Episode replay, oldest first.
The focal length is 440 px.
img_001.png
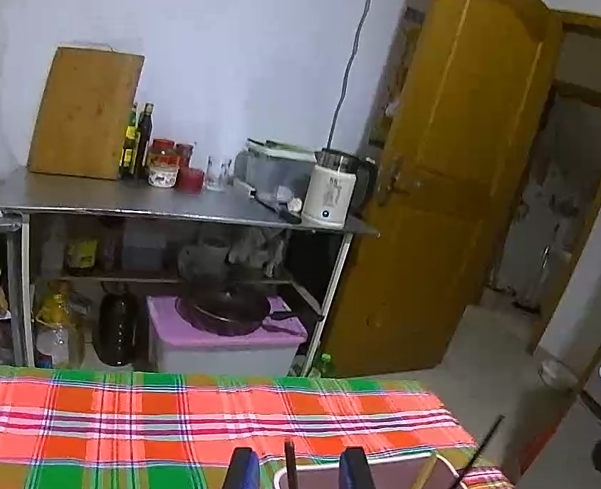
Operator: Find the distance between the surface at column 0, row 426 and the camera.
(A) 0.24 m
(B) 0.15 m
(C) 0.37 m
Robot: C
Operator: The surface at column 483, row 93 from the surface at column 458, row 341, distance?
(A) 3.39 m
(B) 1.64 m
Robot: B
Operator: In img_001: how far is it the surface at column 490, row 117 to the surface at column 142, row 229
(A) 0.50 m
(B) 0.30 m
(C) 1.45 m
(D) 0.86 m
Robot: C
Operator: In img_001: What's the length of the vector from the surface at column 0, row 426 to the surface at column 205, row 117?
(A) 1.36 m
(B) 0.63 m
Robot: A
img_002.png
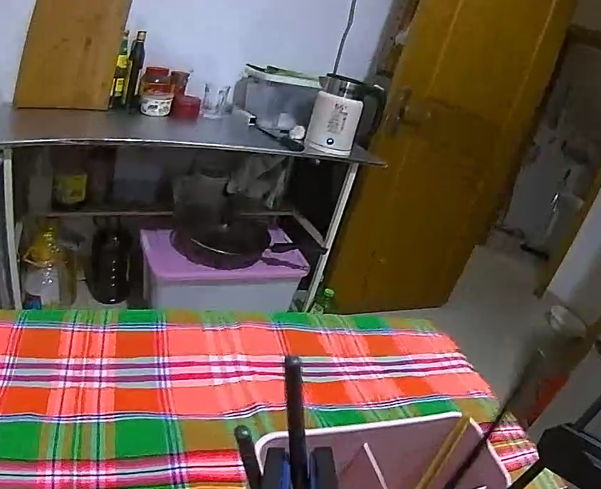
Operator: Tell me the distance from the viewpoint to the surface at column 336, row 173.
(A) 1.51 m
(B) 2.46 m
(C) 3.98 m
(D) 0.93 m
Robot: A
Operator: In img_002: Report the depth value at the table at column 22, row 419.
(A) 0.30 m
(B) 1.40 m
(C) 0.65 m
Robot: A
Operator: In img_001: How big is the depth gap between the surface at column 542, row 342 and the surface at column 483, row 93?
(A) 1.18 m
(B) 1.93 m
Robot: A
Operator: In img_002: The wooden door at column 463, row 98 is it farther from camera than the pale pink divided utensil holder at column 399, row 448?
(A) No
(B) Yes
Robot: B
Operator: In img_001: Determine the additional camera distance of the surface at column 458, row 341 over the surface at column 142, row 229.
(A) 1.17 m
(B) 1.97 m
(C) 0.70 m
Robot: A
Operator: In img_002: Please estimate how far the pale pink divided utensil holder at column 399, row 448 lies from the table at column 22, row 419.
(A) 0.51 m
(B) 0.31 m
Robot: B
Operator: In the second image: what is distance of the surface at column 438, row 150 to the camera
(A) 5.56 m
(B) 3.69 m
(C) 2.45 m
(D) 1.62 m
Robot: D
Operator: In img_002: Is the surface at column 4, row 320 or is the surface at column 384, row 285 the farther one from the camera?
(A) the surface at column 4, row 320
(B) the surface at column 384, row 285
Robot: B
